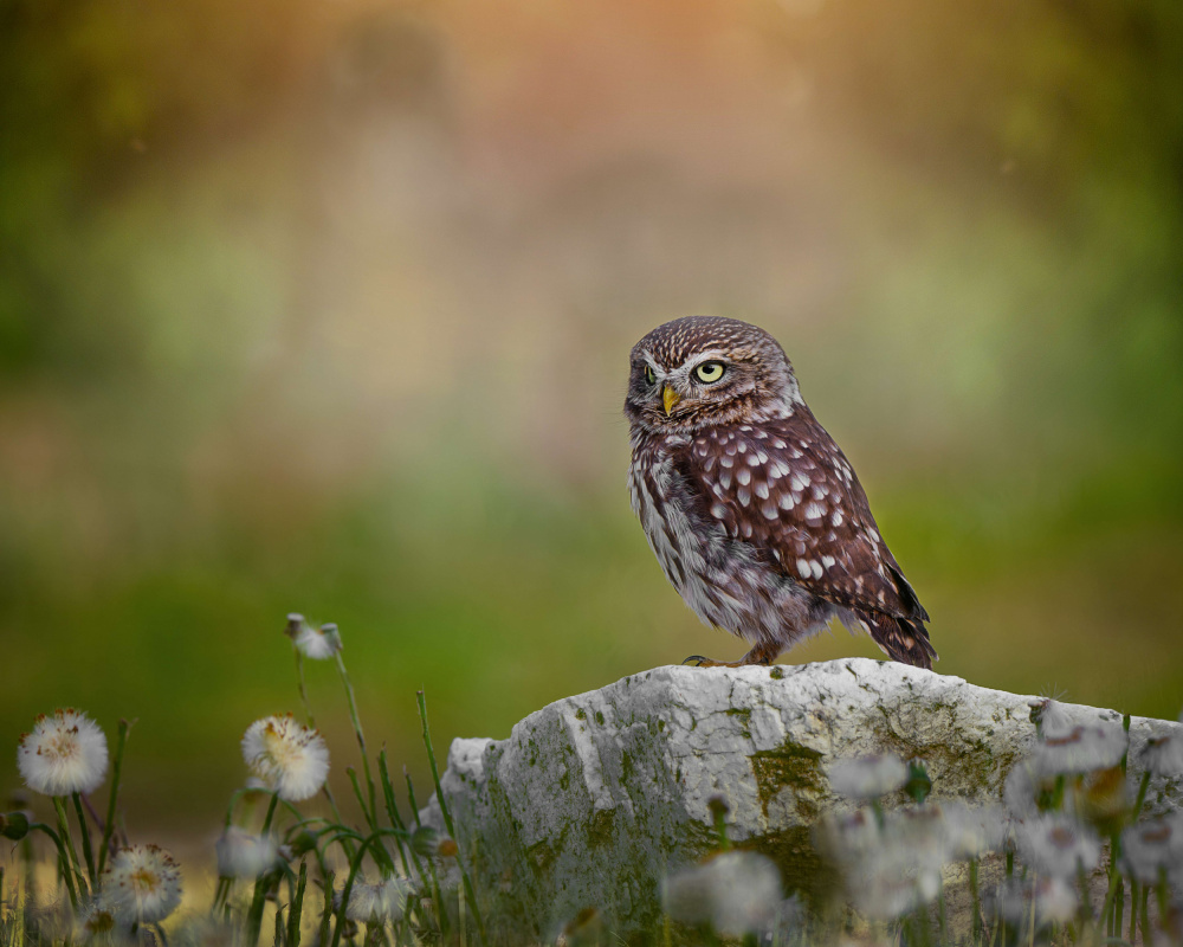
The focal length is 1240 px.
| point-to-point distance the thin grass stalk seen at x=408, y=848–the owl seen at x=757, y=496 | 226 mm |
| depth at the thin grass stalk seen at x=408, y=848 | 475 mm |
| the owl seen at x=757, y=496 z distance from camera | 584 mm |
| the owl seen at x=757, y=496 measured width | 102 mm |
